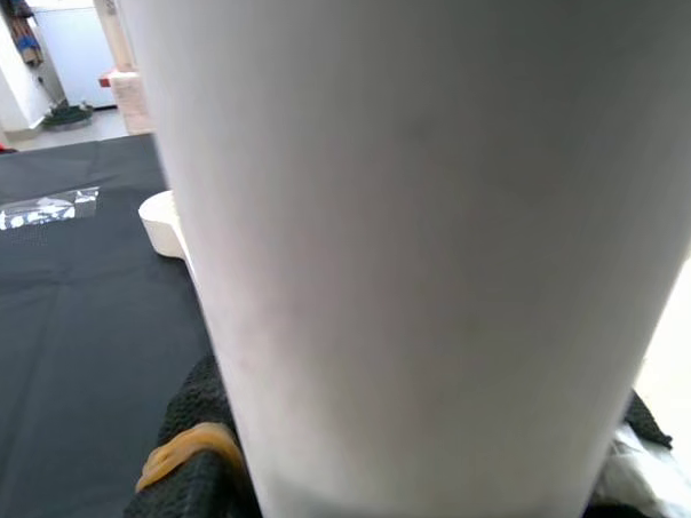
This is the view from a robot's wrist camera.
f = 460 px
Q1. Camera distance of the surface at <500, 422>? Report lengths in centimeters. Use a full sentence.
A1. The distance from the camera to the surface at <500, 422> is 5.2 centimeters.

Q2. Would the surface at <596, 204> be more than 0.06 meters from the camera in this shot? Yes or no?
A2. no

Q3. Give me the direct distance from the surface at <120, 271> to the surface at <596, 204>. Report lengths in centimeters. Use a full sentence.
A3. The vector from the surface at <120, 271> to the surface at <596, 204> has a length of 37.7 centimeters.

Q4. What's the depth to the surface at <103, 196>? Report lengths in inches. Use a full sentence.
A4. Measured from the camera, the surface at <103, 196> is 18.6 inches away.

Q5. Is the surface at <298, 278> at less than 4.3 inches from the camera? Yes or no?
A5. yes

